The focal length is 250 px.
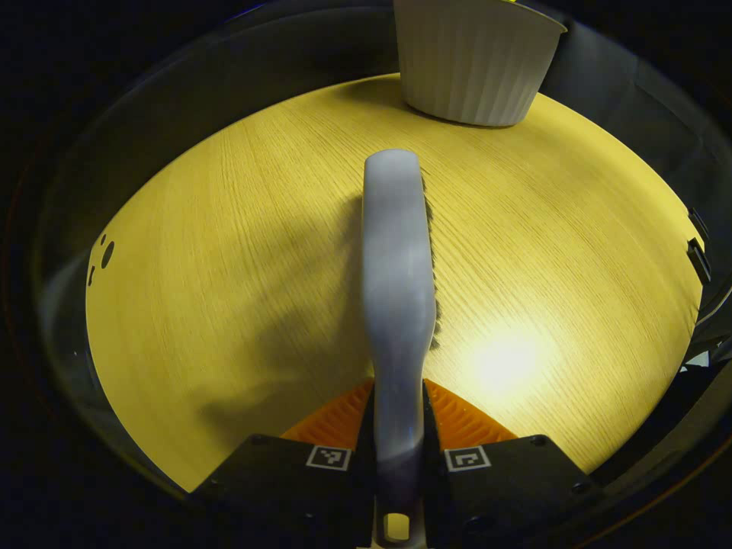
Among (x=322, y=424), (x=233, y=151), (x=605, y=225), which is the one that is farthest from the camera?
(x=233, y=151)

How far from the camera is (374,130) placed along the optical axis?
178mm

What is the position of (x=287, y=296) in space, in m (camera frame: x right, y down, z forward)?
(-0.045, 0.014, 0.133)

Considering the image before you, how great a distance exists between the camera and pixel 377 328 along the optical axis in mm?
100

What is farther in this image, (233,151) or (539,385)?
(233,151)

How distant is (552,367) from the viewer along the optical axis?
0.098 meters

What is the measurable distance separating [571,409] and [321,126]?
0.319 meters

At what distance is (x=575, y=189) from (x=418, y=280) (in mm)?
177

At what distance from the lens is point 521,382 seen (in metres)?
0.099

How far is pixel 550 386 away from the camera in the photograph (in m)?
0.094

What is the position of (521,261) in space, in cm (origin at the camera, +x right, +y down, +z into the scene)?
(9.1, -1.0, 12.4)

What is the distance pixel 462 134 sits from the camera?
16.9 cm

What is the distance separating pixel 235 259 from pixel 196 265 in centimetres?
3.9

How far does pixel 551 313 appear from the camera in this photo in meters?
0.109

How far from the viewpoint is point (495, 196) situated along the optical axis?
0.465 feet

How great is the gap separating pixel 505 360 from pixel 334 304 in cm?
9.7

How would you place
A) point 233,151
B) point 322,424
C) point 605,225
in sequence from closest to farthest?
point 322,424 → point 605,225 → point 233,151

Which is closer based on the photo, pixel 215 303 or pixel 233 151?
pixel 215 303

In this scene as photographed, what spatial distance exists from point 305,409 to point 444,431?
2.87 inches

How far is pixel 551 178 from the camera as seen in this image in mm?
143

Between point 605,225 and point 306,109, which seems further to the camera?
point 306,109

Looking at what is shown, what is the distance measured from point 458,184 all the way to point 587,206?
118 mm

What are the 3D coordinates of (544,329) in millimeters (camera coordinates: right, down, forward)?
(99, 36, 107)
